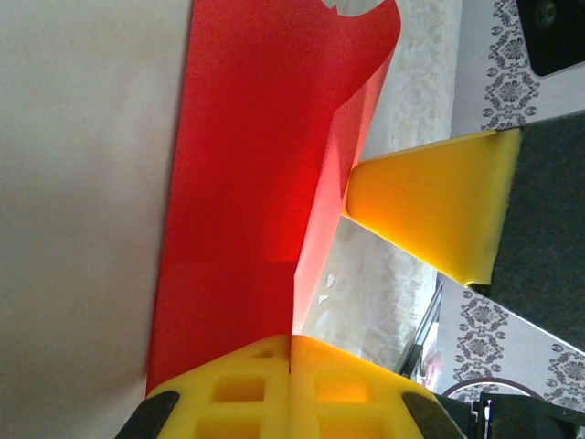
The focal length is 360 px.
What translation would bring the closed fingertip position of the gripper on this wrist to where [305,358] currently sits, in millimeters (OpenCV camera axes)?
(3, -5, -16)

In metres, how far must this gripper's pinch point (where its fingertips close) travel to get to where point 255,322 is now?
0.017

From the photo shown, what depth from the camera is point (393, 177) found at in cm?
9.0

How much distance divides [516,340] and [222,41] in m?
0.663

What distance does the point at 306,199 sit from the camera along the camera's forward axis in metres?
0.129

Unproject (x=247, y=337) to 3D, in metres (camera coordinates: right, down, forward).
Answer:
(-0.011, 0.033, 0.104)

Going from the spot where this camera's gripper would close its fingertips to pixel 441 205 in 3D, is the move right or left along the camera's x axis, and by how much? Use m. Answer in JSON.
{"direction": "right", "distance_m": 0.034}

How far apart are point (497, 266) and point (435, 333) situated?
59.9 cm

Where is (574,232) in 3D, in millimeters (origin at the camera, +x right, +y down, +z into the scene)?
(59, 2, 73)

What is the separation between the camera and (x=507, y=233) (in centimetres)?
7.4

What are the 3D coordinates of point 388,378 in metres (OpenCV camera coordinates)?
(0.020, 0.030, 0.069)

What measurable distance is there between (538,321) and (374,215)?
1.68 inches

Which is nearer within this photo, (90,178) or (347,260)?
(90,178)

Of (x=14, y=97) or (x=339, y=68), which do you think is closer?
(x=14, y=97)

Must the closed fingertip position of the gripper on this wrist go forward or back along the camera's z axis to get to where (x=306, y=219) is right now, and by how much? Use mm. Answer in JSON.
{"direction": "forward", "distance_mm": 38}

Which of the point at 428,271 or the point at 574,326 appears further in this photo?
the point at 428,271

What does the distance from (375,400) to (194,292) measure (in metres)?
0.050

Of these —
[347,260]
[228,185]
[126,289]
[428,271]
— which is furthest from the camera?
[428,271]

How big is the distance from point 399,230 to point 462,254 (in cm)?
1.6

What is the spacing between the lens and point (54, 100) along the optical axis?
0.195 feet

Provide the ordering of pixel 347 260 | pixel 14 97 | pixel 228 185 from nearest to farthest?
pixel 14 97 < pixel 228 185 < pixel 347 260

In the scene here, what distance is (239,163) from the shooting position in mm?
101

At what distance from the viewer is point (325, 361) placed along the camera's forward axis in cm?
7.5

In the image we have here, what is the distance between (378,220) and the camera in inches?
3.68

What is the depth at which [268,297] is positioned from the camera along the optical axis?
112 millimetres

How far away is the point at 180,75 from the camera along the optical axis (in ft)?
0.269

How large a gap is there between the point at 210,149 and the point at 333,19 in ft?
0.269
